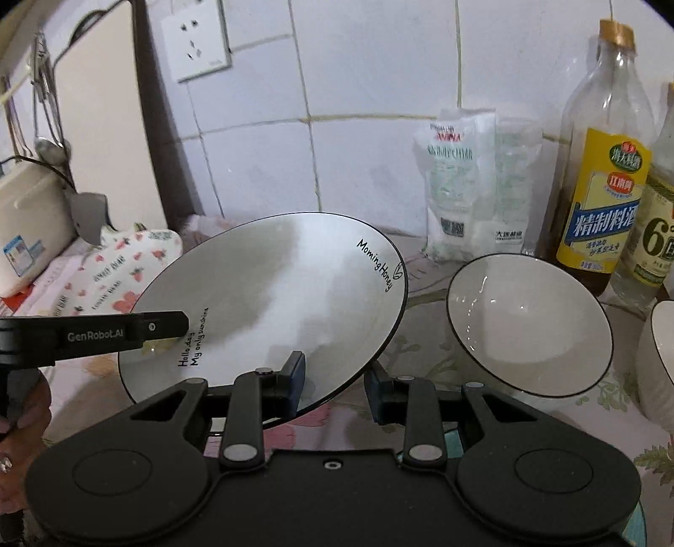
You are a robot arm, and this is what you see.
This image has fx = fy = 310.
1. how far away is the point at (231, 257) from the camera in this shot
24.4 cm
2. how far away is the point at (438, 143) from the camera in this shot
23.3 cm
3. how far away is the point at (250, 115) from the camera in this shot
30.4 cm
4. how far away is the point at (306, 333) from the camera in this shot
19.1 cm
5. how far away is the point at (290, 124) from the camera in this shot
29.9 cm
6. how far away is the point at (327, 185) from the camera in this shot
33.9 cm
